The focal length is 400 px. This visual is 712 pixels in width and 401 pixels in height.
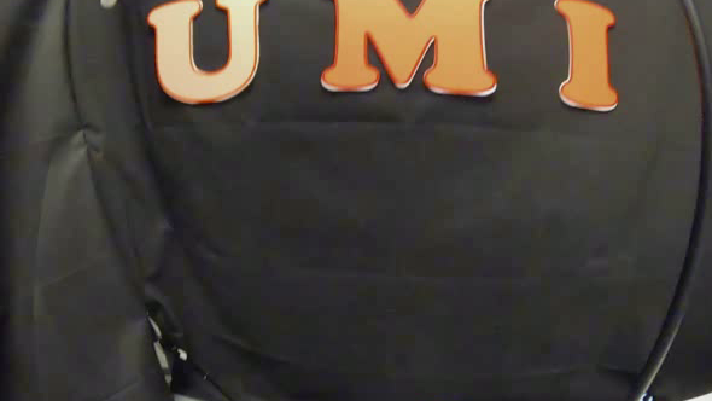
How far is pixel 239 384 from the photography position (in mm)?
1056

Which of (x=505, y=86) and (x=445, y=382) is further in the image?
(x=445, y=382)

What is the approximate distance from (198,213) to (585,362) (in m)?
1.20

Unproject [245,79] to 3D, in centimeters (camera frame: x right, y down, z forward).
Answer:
(-25.1, -32.8, 84.1)

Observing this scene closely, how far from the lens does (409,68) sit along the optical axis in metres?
0.80

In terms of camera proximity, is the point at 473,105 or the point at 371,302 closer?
the point at 473,105

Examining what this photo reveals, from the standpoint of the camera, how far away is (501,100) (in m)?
0.79

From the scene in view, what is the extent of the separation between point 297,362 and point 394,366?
0.28 metres

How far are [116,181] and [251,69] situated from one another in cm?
53.1

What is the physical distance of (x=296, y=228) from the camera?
0.92 m

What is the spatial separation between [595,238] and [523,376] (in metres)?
0.48

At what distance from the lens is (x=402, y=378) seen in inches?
38.17

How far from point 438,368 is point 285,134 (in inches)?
31.42

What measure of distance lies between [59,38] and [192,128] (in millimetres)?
572

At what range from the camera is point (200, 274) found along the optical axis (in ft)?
3.23

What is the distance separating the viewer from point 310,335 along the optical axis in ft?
3.21

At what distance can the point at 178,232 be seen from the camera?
0.97m

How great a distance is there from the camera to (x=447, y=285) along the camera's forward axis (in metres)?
0.90

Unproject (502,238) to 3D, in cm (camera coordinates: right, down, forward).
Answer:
(34.7, 9.4, 86.0)

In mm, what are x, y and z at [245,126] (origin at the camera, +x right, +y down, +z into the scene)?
(-255, -202, 870)
